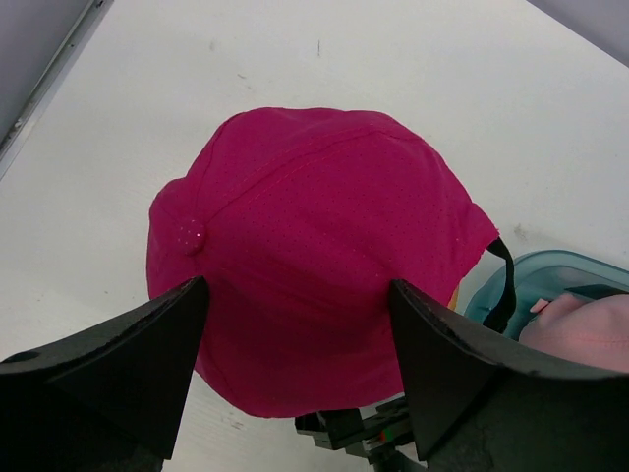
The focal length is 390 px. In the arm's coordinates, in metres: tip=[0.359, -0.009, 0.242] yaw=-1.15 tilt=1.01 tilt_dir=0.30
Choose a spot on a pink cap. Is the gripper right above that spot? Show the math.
Pink cap: pixel (302, 208)
Where the gripper would land: (299, 284)
Error right in the image ~ 0.000 m
Error up in the image ~ 0.029 m
Image right, in the arm's axes = (cos(yaw), sin(yaw)) = (cos(-1.15), sin(-1.15)) = (0.408, -0.913)
Image up, in the arm's axes = (-sin(yaw), cos(yaw)) = (0.913, 0.408)
Move = error right * image right + error up * image up = 0.000 * (0.408, -0.913) + 0.029 * (0.913, 0.408) = (0.026, 0.012) m
Goal = tip + move = (0.359, -0.009) + (0.026, 0.012) = (0.385, 0.003) m
Distance to move = sqrt(0.026**2 + 0.012**2) = 0.029 m
Lined up (within 0.02 m)? 0.029 >= 0.02, so no
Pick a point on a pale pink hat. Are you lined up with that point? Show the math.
Pale pink hat: pixel (575, 329)
Where the gripper would land: (299, 284)
Error right in the image ~ 0.278 m
Error up in the image ~ -0.037 m
Image right, in the arm's axes = (cos(yaw), sin(yaw)) = (cos(-1.15), sin(-1.15)) = (0.408, -0.913)
Image up, in the arm's axes = (-sin(yaw), cos(yaw)) = (0.913, 0.408)
Move = error right * image right + error up * image up = 0.278 * (0.408, -0.913) + (-0.037) * (0.913, 0.408) = (0.080, -0.269) m
Goal = tip + move = (0.359, -0.009) + (0.080, -0.269) = (0.439, -0.278) m
Distance to move = sqrt(0.080**2 + (-0.269)**2) = 0.281 m
Lined up (within 0.02 m)? 0.281 >= 0.02, so no
